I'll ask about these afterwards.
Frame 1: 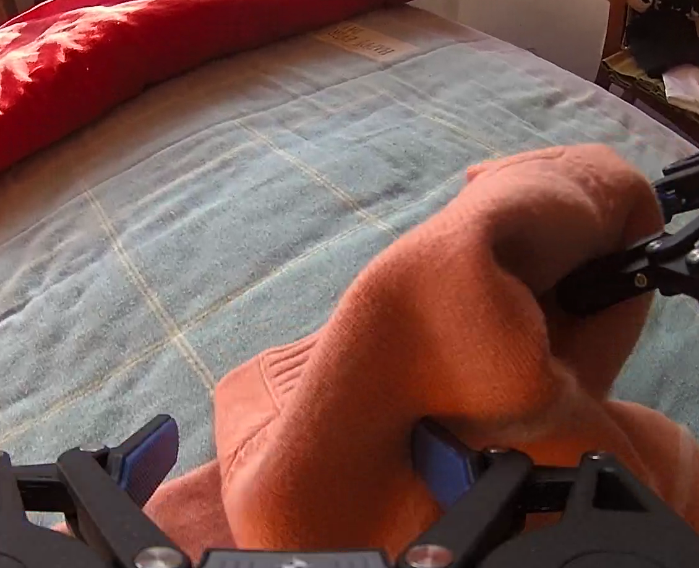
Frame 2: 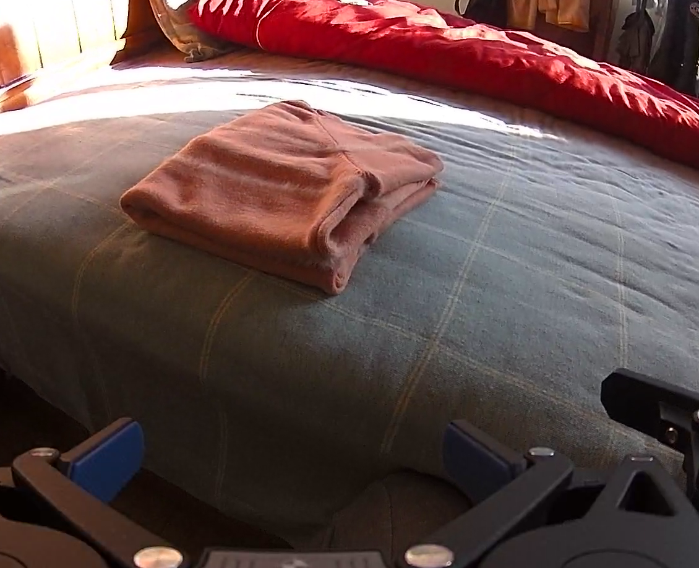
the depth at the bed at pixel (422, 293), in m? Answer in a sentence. Seen from the camera, the bed at pixel (422, 293) lies at a depth of 0.371 m.
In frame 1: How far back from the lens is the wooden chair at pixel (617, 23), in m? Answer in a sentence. The distance between the lens and the wooden chair at pixel (617, 23) is 0.843 m.
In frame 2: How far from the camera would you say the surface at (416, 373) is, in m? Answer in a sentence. Measured from the camera, the surface at (416, 373) is 0.319 m away.
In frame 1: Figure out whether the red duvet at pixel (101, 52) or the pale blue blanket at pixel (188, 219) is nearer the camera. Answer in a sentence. Comparing the pale blue blanket at pixel (188, 219) with the red duvet at pixel (101, 52), the nearer to the camera is the pale blue blanket.
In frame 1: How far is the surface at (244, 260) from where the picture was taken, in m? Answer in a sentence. The surface at (244, 260) sits 0.306 m from the camera.
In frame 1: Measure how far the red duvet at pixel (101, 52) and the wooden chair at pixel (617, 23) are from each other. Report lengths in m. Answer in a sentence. Taking depth into account, the red duvet at pixel (101, 52) and the wooden chair at pixel (617, 23) are 1.086 m apart.
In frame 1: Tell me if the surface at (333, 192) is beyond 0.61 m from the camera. no
